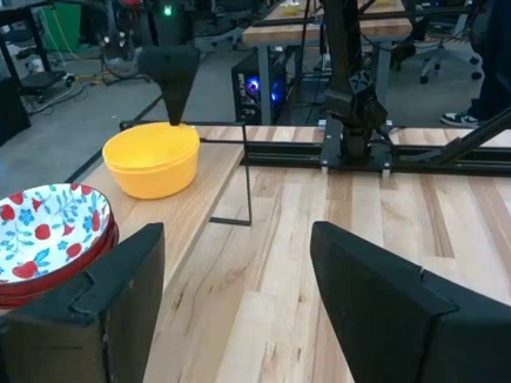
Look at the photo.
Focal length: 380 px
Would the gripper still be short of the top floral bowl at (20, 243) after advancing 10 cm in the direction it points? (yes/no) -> Yes
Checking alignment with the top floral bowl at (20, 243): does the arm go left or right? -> Left
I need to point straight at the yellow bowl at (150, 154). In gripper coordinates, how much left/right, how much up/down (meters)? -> Left: 0.083 m, then down: 0.086 m
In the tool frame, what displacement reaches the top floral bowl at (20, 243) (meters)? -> Left: 0.177 m, then down: 0.117 m, then forward: 0.199 m
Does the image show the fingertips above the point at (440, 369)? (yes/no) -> Yes
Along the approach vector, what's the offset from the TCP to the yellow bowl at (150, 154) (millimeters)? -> ~370 mm
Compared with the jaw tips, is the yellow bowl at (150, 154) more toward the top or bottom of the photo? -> Top
